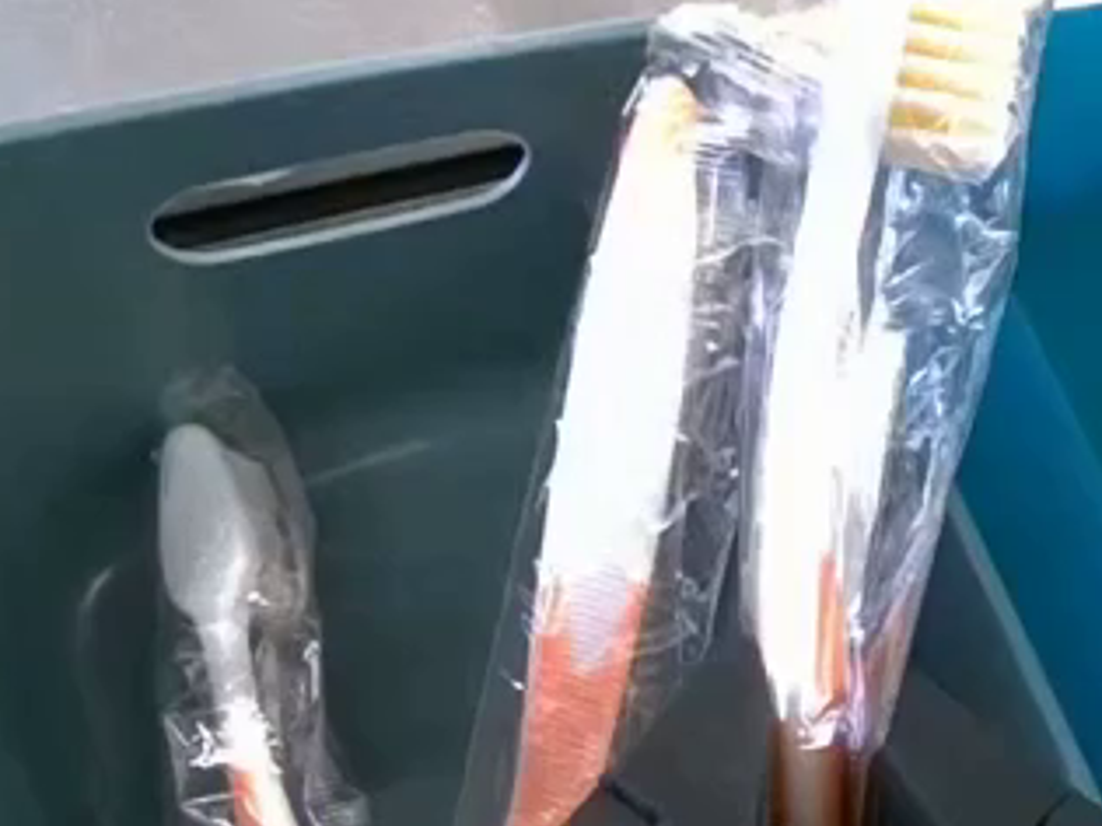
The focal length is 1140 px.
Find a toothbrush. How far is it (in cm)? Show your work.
Pixel: (606, 512)
Endpoints: (550, 474), (671, 492)
Size in the image = sqrt((671 - 550)^2 + (492 - 474)^2) = 122 px
True size: about 1.3 cm
Depth = focal length * true size / size in the image = 1140 * 1.3 / 122 = 12.1 cm
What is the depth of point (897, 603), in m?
0.092
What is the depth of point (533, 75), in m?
0.137
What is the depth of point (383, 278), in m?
0.158
